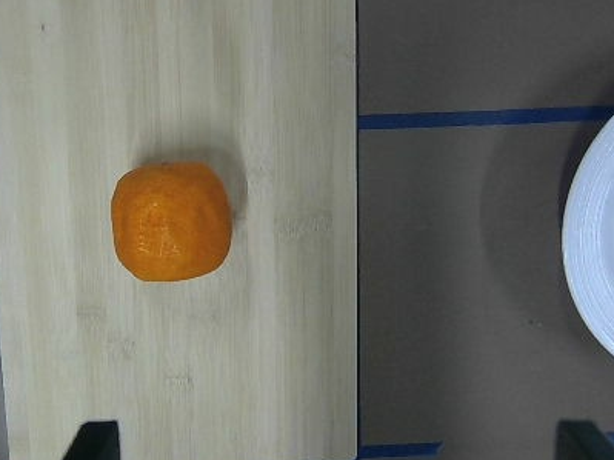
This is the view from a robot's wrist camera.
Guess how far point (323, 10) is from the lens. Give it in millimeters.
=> about 446 millimeters
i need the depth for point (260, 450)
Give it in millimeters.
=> about 507 millimeters
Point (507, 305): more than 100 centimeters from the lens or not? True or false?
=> false
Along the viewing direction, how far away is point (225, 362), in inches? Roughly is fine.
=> about 19 inches
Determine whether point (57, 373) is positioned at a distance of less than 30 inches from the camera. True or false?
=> true
